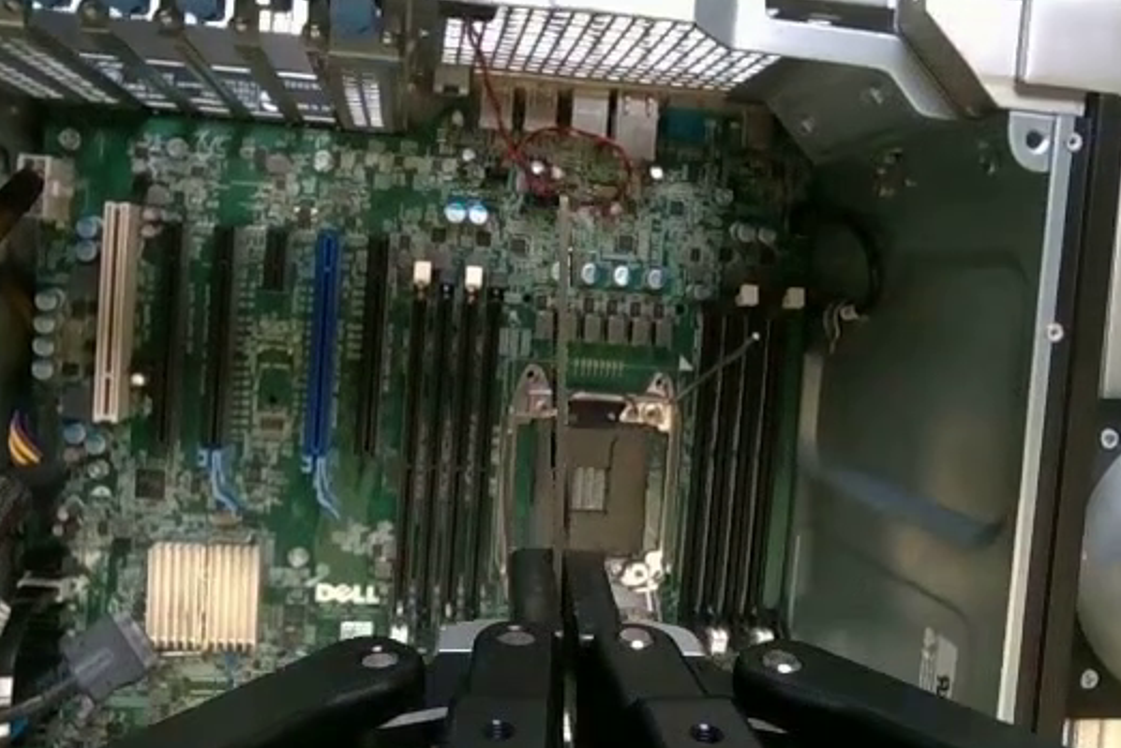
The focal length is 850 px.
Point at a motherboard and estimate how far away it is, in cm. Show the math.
Pixel: (346, 367)
Edges: (411, 135), (426, 647)
Apparent span = √((426 − 411)² + (647 − 135)²) = 512 px
Real span ≈ 21.8 cm
Depth = focal length × real span / apparent span = 850 × 21.8 / 512 = 36.2 cm
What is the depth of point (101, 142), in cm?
34.1
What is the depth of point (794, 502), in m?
0.380
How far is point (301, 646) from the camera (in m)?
0.357
